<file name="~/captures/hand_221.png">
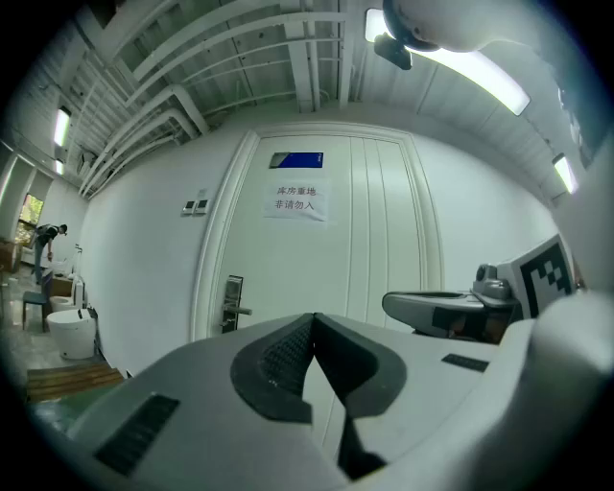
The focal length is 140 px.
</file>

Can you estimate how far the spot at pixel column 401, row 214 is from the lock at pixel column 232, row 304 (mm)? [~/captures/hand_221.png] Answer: 831
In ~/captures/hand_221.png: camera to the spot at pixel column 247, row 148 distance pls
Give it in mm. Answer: 792
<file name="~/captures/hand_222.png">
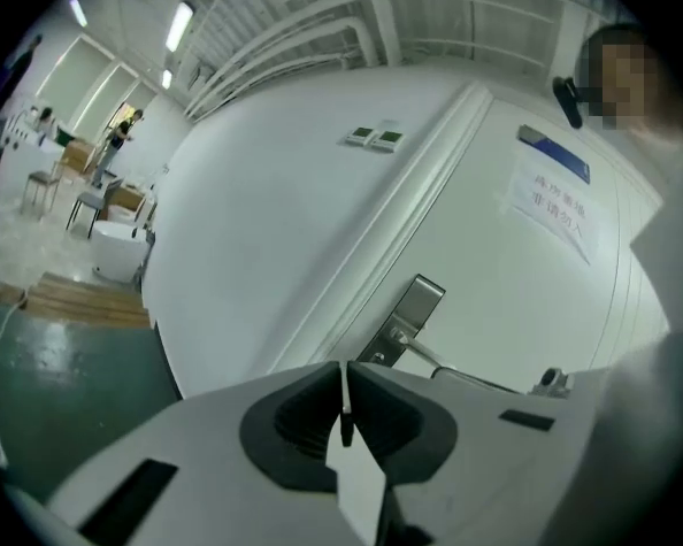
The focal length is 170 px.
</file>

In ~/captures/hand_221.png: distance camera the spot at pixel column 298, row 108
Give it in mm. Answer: 907
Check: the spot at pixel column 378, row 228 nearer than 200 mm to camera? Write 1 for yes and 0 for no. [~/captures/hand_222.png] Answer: 0
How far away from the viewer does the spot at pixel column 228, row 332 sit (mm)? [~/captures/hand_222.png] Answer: 513
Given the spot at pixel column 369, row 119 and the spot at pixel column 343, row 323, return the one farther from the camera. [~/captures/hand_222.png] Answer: spot at pixel column 369, row 119
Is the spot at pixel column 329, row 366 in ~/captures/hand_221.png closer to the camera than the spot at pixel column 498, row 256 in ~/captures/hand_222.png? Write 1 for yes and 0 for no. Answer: 1
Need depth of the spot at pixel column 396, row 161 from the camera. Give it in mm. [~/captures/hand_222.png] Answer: 450
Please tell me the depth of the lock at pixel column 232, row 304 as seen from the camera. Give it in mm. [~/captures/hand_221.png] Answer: 530
